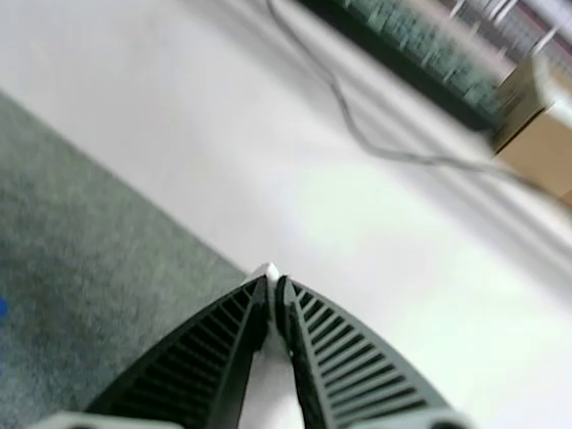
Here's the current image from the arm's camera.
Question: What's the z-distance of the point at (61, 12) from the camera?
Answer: about 16.9 inches

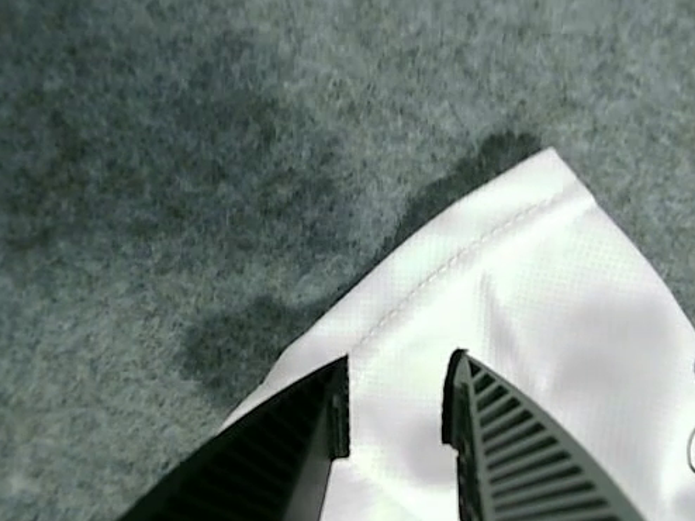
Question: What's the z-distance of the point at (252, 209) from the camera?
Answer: about 6.3 inches

